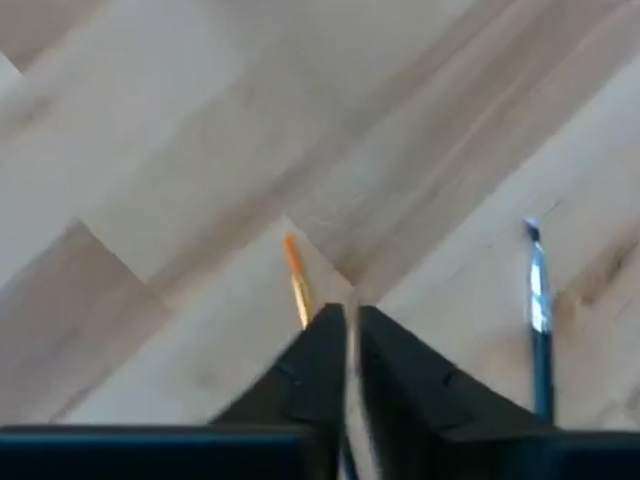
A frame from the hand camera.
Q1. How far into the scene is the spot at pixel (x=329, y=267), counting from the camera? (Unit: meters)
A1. roughly 0.162 meters

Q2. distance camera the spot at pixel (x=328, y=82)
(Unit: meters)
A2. roughly 0.159 meters

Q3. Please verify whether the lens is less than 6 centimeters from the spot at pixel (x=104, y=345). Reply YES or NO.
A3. NO

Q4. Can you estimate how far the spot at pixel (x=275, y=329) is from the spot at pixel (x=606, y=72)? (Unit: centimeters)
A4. roughly 14.9 centimeters

